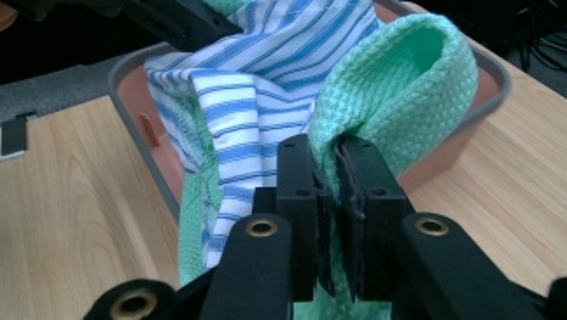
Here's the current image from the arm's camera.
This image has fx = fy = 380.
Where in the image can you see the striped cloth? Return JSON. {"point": [272, 77]}
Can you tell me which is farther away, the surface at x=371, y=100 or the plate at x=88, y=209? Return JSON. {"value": null}
